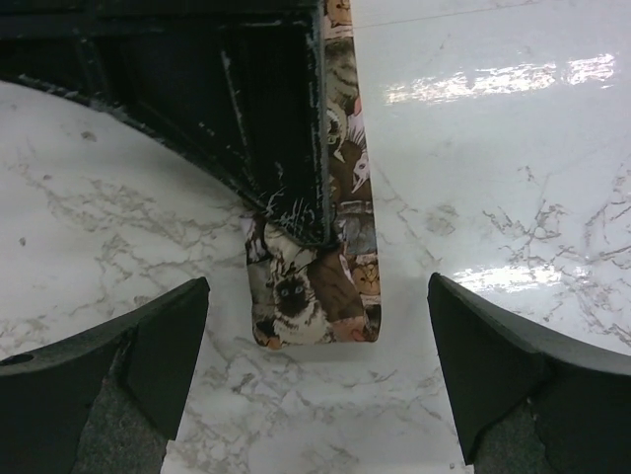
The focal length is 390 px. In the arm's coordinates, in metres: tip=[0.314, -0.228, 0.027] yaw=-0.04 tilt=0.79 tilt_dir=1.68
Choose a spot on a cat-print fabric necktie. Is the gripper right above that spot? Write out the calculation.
Cat-print fabric necktie: pixel (314, 295)
Where the gripper would land: (316, 287)
Error right in the image ≈ 0.002 m
Error up in the image ≈ 0.000 m
Image right, in the arm's axes = (cos(yaw), sin(yaw)) = (cos(-0.04), sin(-0.04)) = (0.999, -0.040)
Image up, in the arm's axes = (-sin(yaw), cos(yaw)) = (0.040, 0.999)
Move = error right · image right + error up · image up = 0.002 · (0.999, -0.040) + 0.000 · (0.040, 0.999) = (0.002, 0.000) m
New position = tip + move = (0.314, -0.228) + (0.002, 0.000) = (0.316, -0.228) m
Length of the move = √(0.002² + 0.000²) = 0.002 m
Lined up (within 0.02 m)? 0.002 < 0.02, so yes
